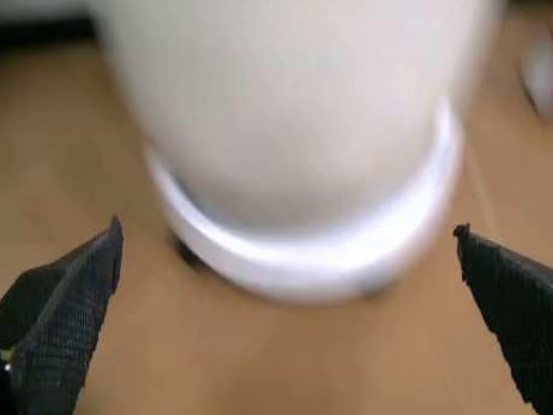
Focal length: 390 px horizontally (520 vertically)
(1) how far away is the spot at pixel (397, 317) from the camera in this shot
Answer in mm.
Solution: The camera is 456 millimeters from the spot at pixel (397, 317).
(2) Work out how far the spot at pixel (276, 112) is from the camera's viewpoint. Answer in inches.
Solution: The camera is 12.0 inches from the spot at pixel (276, 112).
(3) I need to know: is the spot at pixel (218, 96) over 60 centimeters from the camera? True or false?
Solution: false
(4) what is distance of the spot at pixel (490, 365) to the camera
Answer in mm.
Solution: It's about 423 millimeters away.
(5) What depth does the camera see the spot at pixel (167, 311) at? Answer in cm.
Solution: It's 47.5 centimeters away.
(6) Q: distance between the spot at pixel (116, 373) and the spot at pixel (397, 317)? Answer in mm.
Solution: Somewhere around 335 millimeters.
